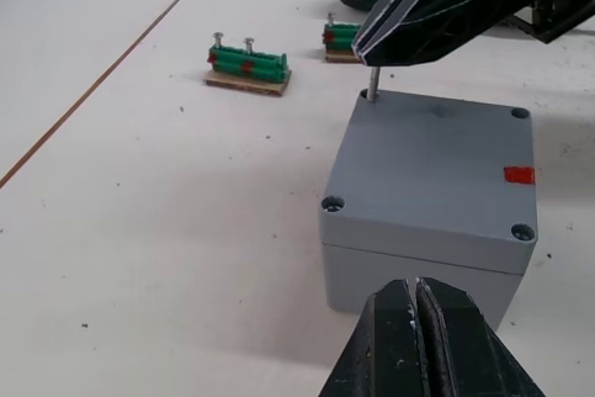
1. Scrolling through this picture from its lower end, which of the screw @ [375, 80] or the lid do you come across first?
The lid
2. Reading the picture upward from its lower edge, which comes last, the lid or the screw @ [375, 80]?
The screw
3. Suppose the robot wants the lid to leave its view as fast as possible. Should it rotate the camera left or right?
Left
